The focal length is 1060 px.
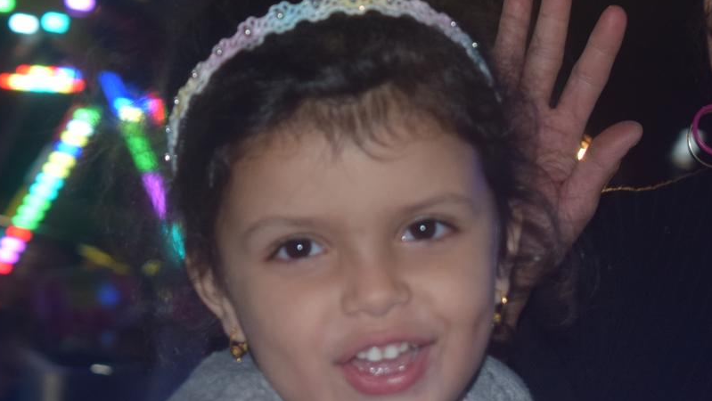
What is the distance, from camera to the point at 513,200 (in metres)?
1.32

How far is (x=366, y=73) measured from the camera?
1154mm

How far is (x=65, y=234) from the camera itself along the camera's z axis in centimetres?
685

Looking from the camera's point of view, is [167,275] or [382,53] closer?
[382,53]

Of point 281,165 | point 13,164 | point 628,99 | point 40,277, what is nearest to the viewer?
point 281,165

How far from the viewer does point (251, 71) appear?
114 centimetres

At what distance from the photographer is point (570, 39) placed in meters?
3.36

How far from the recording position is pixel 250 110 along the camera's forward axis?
3.72ft

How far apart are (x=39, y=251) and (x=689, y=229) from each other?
4935 mm

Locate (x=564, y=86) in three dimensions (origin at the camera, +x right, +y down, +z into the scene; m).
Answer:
(0.30, -0.16, 1.50)

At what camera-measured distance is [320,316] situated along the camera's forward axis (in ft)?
3.60

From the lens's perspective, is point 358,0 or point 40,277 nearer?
point 358,0

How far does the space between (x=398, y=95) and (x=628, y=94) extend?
5.67 metres

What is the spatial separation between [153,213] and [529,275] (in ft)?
1.66

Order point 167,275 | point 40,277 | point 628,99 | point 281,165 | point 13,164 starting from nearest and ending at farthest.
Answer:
point 281,165
point 167,275
point 40,277
point 628,99
point 13,164

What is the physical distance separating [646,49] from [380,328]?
4.20 m

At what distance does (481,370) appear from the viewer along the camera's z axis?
4.58 feet

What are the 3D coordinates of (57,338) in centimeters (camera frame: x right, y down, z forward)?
(-157, 73, 563)

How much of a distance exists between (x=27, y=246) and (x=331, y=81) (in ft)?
16.2

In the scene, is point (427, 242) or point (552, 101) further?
point (552, 101)

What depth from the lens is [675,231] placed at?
4.90 ft

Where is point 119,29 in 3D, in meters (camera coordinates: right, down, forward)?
(-0.31, -0.23, 1.40)

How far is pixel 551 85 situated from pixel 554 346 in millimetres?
357
